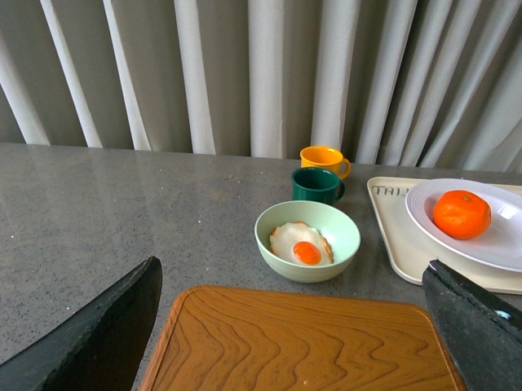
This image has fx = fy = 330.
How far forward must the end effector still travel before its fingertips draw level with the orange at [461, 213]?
306 mm in the pointing direction.

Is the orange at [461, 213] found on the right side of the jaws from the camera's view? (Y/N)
Y

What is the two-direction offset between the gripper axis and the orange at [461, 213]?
You'd move 274 mm to the right and 174 mm down.

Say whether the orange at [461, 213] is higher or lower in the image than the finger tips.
In the image, the orange at [461, 213] appears higher than the finger tips.

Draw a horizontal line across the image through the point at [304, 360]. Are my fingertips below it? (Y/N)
N.

